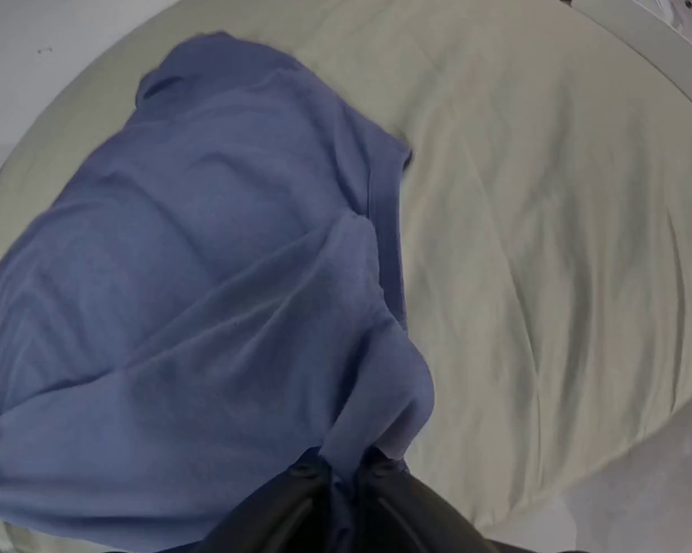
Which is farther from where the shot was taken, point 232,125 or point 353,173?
point 232,125

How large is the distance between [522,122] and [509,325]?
0.143 m

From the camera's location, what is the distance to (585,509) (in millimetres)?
99

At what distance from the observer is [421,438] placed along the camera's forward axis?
4.89 inches

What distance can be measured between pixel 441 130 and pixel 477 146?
0.082 ft

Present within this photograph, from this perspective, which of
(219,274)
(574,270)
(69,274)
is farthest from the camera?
(69,274)

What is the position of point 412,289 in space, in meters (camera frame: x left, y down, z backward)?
(-0.032, 0.006, -0.151)

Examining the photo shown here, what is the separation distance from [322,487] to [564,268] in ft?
0.493

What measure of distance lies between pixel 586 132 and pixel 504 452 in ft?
0.703

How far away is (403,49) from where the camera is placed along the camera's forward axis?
0.766ft

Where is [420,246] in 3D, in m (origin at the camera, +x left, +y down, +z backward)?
(-0.038, -0.016, -0.159)

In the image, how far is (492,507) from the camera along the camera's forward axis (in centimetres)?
10.7

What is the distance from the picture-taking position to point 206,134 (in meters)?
0.212

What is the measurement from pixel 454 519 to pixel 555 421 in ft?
0.296

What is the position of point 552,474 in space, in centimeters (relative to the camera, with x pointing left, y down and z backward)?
(-9.7, 8.7, -10.6)

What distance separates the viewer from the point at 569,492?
0.104 meters

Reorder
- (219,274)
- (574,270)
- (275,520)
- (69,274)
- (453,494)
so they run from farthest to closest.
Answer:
(69,274) → (219,274) → (574,270) → (453,494) → (275,520)

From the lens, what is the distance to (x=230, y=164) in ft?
0.632

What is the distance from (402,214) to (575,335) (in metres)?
0.109

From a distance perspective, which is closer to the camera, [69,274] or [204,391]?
[204,391]

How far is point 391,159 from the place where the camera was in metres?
0.178

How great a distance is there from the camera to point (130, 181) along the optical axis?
0.215 meters

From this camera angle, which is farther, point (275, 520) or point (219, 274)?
point (219, 274)
